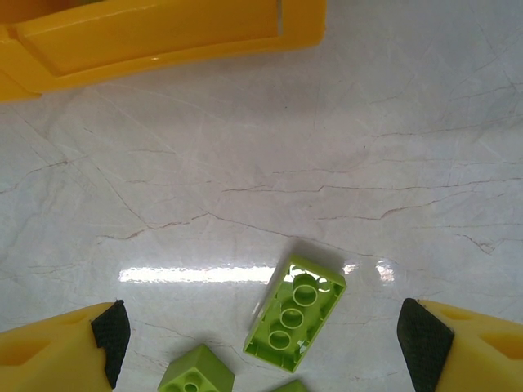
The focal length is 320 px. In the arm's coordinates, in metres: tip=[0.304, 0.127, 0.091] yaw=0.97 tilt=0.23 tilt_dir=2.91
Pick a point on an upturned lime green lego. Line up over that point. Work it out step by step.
Upturned lime green lego: pixel (296, 314)
Going straight down, the gripper lands at: (274, 226)
Error right in the picture ≈ 0.011 m
Error up in the picture ≈ -0.048 m
Picture right, in the arm's axes = (cos(yaw), sin(yaw)) = (cos(0.97), sin(0.97)) = (0.565, 0.825)
Picture up, in the arm's axes = (-sin(yaw), cos(yaw)) = (-0.825, 0.565)
Move = error right × picture right + error up × picture up = 0.011 × (0.565, 0.825) + (-0.048) × (-0.825, 0.565) = (0.046, -0.018) m
Goal = tip + move = (0.304, 0.127) + (0.046, -0.018) = (0.350, 0.109) m
Length of the move = √(0.046² + (-0.018)²) = 0.049 m
Already lined up (within 0.02 m)? 0.049 ≥ 0.02, so no
